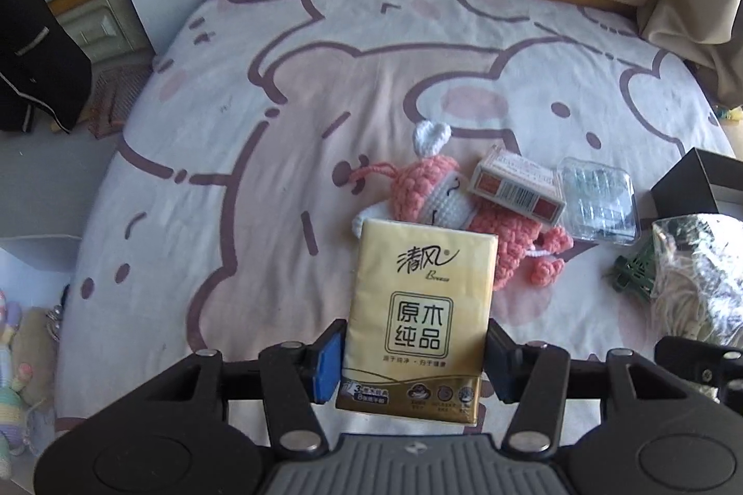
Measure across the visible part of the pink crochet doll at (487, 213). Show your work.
Physical span: about 16.1 cm
Endpoints: (366, 166), (572, 246)
Apparent span = sqrt((572 - 366)^2 + (246 - 166)^2) = 221 px
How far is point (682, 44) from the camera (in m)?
0.417
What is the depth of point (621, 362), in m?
0.086
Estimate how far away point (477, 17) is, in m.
0.401
